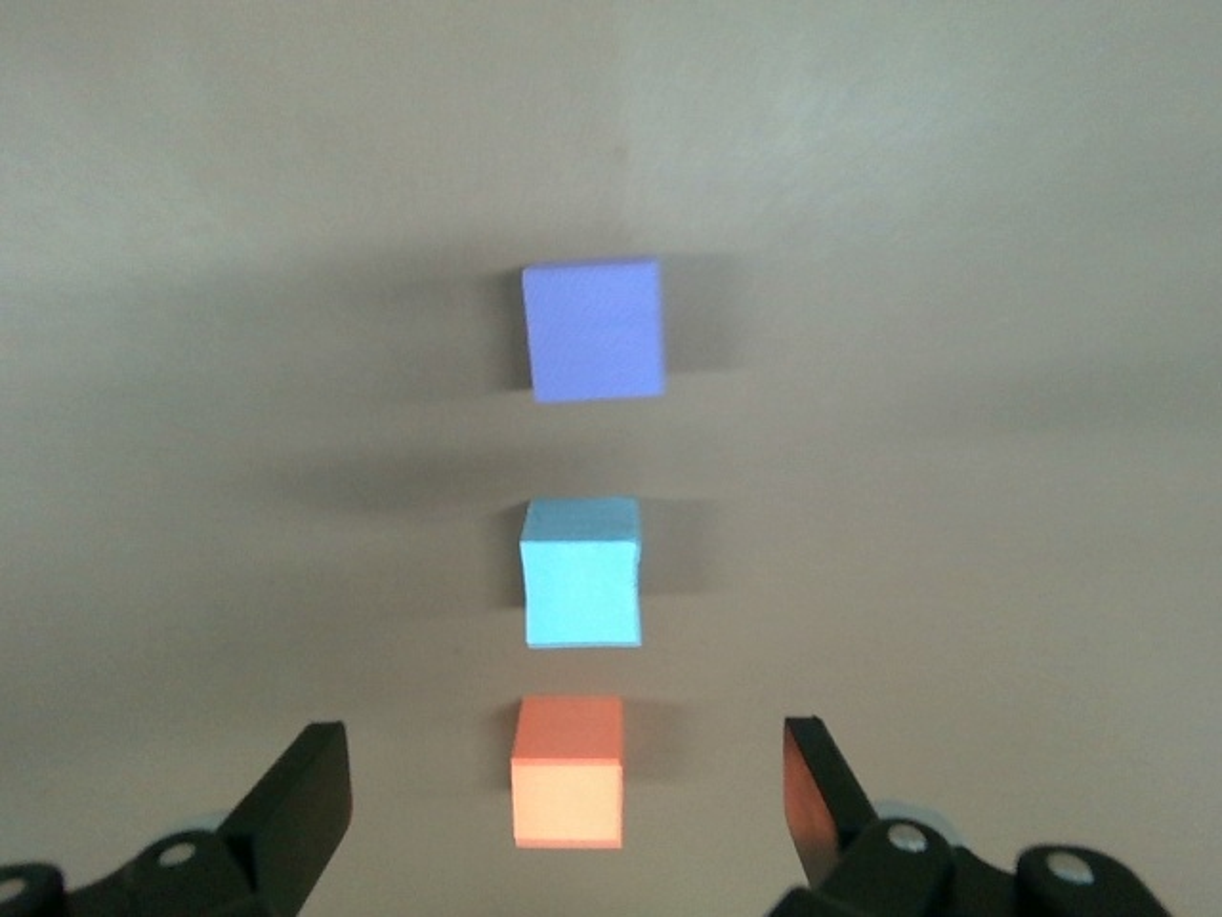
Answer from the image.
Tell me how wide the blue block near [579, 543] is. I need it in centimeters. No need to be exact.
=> approximately 6 centimeters
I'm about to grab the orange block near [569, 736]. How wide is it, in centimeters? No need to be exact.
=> approximately 6 centimeters
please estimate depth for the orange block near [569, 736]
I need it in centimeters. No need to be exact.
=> approximately 44 centimeters
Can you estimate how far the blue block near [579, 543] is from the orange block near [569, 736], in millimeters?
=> approximately 138 millimeters
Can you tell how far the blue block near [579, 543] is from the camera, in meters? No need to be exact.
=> approximately 0.37 meters
